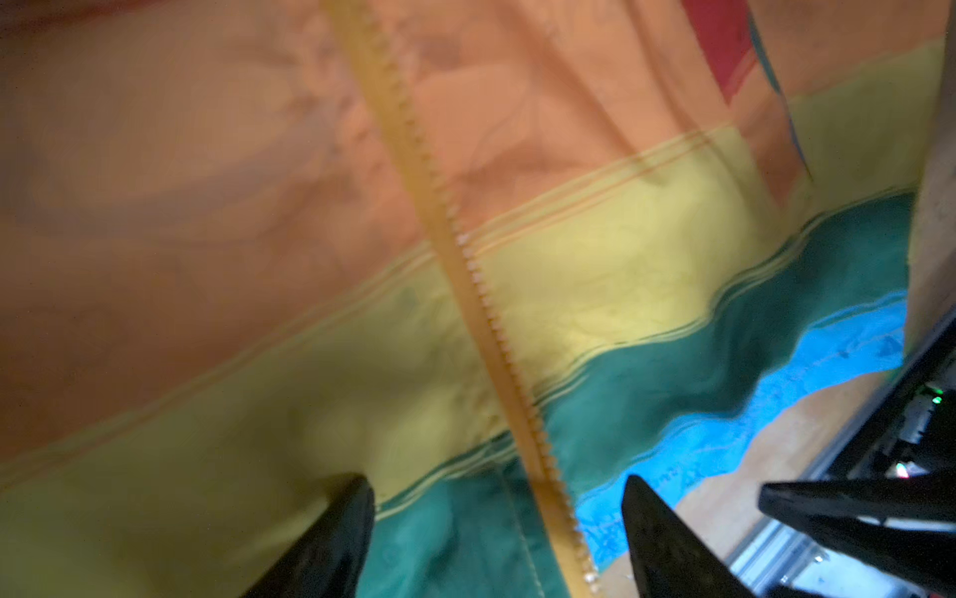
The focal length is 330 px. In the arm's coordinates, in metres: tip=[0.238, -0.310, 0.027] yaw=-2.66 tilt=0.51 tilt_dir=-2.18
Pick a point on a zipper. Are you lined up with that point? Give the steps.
Zipper: at (466, 259)
Spot straight below the gripper: (468, 461)
Error right in the picture ≈ 0.001 m
Error up in the picture ≈ 0.059 m
Picture right, in the arm's axes = (cos(yaw), sin(yaw)) = (cos(-2.66), sin(-2.66)) = (-0.886, -0.463)
Picture up, in the arm's axes = (-sin(yaw), cos(yaw)) = (0.463, -0.886)
Move = error right * picture right + error up * picture up = 0.001 * (-0.886, -0.463) + 0.059 * (0.463, -0.886) = (0.026, -0.053) m
New position = tip + move = (0.238, -0.310) + (0.026, -0.053) = (0.264, -0.363) m
Distance to move = sqrt(0.026^2 + (-0.053)^2) = 0.059 m
Lined up (within 0.02 m)? 0.059 >= 0.02, so no
